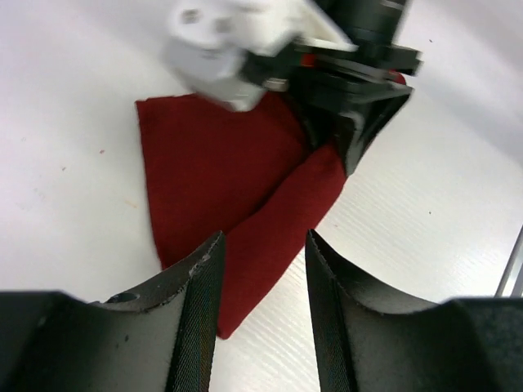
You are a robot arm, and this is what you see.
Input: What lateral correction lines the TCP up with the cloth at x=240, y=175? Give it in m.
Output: 0.019 m to the left.
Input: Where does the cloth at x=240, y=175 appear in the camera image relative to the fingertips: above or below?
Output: Above.
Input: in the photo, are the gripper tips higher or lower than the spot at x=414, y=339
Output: Higher.
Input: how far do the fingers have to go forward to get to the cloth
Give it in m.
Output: 0.100 m.
